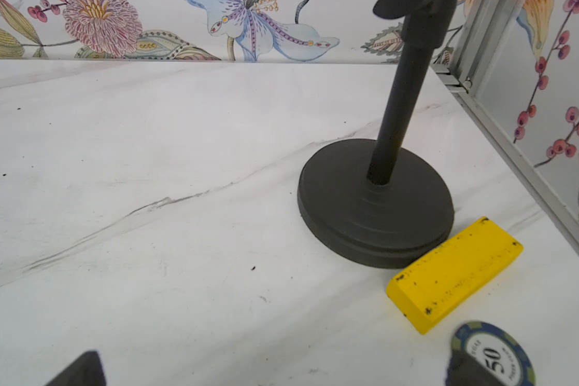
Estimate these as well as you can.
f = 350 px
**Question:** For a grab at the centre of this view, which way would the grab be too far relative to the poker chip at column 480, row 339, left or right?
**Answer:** left

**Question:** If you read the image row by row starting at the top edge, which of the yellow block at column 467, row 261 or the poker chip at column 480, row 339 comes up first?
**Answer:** the yellow block

